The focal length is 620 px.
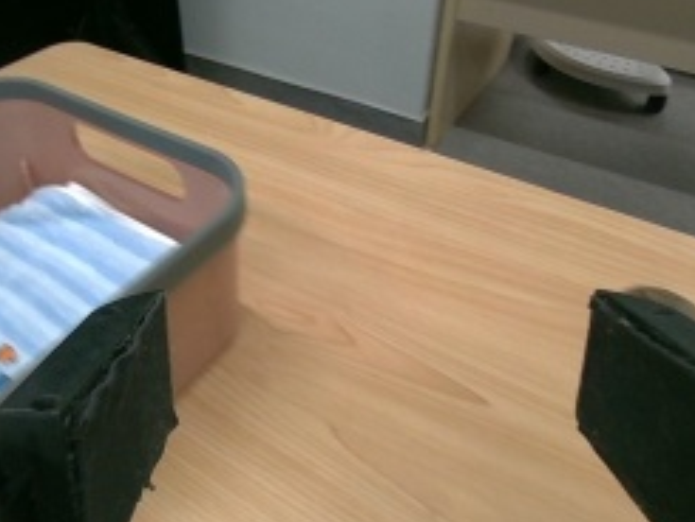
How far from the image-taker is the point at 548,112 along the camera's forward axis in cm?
170.7

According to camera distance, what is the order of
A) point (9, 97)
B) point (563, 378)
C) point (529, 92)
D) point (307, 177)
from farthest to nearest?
point (529, 92), point (307, 177), point (9, 97), point (563, 378)

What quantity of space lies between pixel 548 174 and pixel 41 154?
1.31 meters

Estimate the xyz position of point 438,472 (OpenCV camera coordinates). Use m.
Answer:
(0.039, 0.091, 0.263)

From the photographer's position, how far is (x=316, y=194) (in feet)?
1.35

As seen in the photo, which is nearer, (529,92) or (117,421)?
(117,421)

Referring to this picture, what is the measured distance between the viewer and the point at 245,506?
0.25m

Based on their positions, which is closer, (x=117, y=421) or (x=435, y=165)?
(x=117, y=421)

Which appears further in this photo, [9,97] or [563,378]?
[9,97]

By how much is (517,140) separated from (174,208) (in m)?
1.41

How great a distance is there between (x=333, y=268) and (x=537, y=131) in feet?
4.59

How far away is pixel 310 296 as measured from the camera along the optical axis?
1.117ft

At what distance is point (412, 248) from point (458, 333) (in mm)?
70

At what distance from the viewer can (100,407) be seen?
6.8 cm

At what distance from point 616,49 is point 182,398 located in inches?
48.72

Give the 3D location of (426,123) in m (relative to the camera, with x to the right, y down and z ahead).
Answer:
(0.191, -0.332, 1.519)

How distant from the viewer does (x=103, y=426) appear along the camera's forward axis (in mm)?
69

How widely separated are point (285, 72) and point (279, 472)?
147.5 centimetres

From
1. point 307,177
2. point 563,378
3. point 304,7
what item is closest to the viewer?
point 563,378

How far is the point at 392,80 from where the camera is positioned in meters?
1.49

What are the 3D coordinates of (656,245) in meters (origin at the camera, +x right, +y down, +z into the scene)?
(0.190, -0.009, 0.385)

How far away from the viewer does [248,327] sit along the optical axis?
12.65 inches

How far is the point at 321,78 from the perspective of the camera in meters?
1.57
